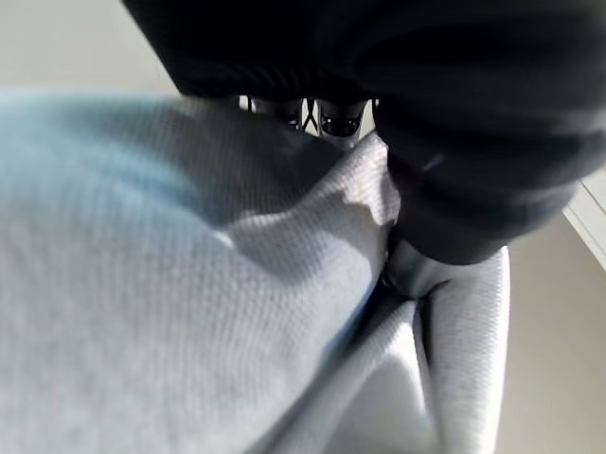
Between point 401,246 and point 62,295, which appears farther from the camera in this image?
point 401,246

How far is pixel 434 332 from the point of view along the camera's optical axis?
0.087 m

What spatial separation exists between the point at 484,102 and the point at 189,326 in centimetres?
6.9

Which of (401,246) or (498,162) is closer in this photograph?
(498,162)

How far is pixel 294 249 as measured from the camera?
7.3 cm

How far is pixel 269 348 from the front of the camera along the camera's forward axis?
0.070m

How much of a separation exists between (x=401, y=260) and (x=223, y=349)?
51 mm

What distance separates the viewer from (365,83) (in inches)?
2.62

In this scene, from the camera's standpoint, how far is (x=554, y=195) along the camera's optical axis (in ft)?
0.208

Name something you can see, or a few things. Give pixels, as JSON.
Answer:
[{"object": "cloth", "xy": [189, 284]}]

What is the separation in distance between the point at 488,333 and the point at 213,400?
0.073m

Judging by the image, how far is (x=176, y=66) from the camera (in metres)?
0.075

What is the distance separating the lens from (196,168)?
74 millimetres

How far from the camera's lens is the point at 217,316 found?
0.063 metres

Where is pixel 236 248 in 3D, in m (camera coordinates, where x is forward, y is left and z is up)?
(0.070, 0.017, -0.001)

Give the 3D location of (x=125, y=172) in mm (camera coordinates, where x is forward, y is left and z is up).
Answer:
(63, 39, 15)

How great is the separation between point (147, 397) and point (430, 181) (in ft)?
0.244
